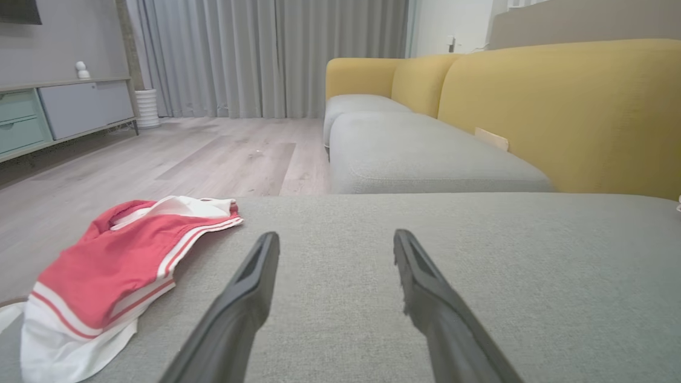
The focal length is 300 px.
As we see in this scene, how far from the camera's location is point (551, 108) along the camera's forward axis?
0.869m

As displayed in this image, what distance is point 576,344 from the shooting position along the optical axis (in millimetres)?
235

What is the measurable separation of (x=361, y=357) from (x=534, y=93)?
1.033m

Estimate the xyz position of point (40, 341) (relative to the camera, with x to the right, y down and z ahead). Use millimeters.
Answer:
(-240, 120, 211)

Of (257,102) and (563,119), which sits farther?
(257,102)

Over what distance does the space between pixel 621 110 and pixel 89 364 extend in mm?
1004

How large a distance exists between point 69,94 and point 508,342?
107.56 inches

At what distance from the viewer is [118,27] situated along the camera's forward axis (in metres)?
2.868

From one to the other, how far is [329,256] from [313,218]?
0.333 feet

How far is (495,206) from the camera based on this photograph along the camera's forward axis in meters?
0.476

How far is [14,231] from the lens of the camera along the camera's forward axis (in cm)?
110.9

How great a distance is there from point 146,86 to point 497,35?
3688 mm

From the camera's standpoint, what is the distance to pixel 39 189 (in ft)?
4.913

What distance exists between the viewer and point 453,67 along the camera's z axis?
161.6 centimetres

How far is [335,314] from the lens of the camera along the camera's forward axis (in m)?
0.259

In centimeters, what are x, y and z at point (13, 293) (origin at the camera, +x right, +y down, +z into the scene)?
(-97.1, 29.8, 78.4)

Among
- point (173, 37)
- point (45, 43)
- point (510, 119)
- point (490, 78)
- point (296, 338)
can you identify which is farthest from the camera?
point (173, 37)

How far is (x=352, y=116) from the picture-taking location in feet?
5.003

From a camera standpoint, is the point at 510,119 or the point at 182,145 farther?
the point at 182,145

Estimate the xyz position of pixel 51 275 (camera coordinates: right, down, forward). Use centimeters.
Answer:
(-26.6, 7.7, 25.0)

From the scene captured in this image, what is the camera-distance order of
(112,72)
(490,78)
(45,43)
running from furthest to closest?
(112,72) → (45,43) → (490,78)

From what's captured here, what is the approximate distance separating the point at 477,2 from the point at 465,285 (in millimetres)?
2259

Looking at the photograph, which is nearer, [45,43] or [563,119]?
[563,119]
